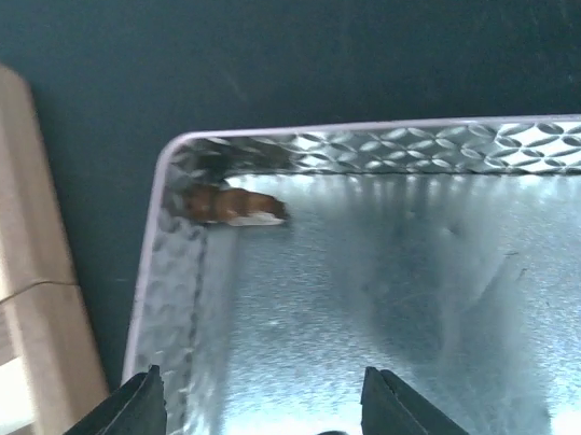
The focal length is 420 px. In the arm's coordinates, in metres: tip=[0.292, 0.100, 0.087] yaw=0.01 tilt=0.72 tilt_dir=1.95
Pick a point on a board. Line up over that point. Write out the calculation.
Board: pixel (8, 370)
Where the gripper would land: (322, 369)
Offset right in the picture ~ -0.139 m
Offset up in the picture ~ -0.003 m
Picture right, in the arm's axes = (cos(yaw), sin(yaw)) = (cos(0.01), sin(0.01)) = (1.000, 0.010)
Picture up, in the arm's axes = (-sin(yaw), cos(yaw)) = (-0.010, 1.000)
Move = offset right * picture right + offset up * picture up = -0.139 * (1.000, 0.010) + (-0.003) * (-0.010, 1.000) = (-0.139, -0.004) m
New position = tip + move = (0.292, 0.100) + (-0.139, -0.004) = (0.153, 0.096) m
Length of the move = sqrt((-0.139)**2 + (-0.004)**2) = 0.139 m
Lined up before the move (within 0.02 m)? 0.139 >= 0.02, so no
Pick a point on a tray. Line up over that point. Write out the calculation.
Tray: pixel (433, 260)
Where the gripper would land: (322, 369)
Offset right in the picture ~ 0.045 m
Offset up in the picture ~ 0.042 m
Picture right, in the arm's axes = (cos(yaw), sin(yaw)) = (cos(0.01), sin(0.01)) = (1.000, 0.010)
Picture up, in the arm's axes = (-sin(yaw), cos(yaw)) = (-0.010, 1.000)
Move = offset right * picture right + offset up * picture up = 0.045 * (1.000, 0.010) + 0.042 * (-0.010, 1.000) = (0.045, 0.042) m
New position = tip + move = (0.292, 0.100) + (0.045, 0.042) = (0.337, 0.142) m
Length of the move = sqrt(0.045**2 + 0.042**2) = 0.062 m
Lined up before the move (within 0.02 m)? 0.062 >= 0.02, so no
